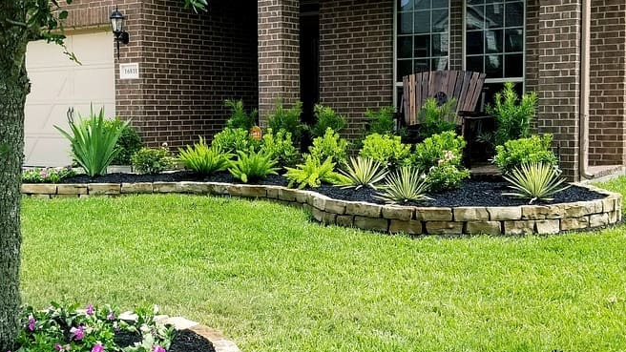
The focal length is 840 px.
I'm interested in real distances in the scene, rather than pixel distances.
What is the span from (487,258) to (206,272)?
2.00 metres

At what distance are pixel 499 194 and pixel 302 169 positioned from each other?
207 centimetres

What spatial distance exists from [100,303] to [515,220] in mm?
3604

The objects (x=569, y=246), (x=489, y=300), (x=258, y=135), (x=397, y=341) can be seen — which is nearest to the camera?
(x=397, y=341)

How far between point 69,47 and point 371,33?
15.9 ft

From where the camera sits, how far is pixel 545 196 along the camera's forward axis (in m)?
7.43

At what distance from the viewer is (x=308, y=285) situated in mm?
5413

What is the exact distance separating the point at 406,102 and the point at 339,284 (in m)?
5.22

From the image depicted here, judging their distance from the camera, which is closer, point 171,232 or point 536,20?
point 171,232

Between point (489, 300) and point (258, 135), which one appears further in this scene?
point (258, 135)

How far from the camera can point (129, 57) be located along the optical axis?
38.6 ft

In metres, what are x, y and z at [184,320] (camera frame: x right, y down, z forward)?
(-0.65, 0.73, 4.21)

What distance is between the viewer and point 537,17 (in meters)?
10.1

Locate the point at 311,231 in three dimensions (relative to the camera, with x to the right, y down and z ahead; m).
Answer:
(-0.02, 0.47, 7.11)

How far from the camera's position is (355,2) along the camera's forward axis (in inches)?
469

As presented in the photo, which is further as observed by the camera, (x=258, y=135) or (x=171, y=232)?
(x=258, y=135)

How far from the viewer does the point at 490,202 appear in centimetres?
734

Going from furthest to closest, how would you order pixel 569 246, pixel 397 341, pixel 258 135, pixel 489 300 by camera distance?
pixel 258 135 > pixel 569 246 > pixel 489 300 > pixel 397 341

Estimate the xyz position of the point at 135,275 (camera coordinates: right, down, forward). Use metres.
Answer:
(-1.23, 0.68, 5.67)

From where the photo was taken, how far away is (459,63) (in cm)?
1117

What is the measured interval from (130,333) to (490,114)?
662cm

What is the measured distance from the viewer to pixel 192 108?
1249cm

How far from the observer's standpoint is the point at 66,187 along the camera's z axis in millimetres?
9497
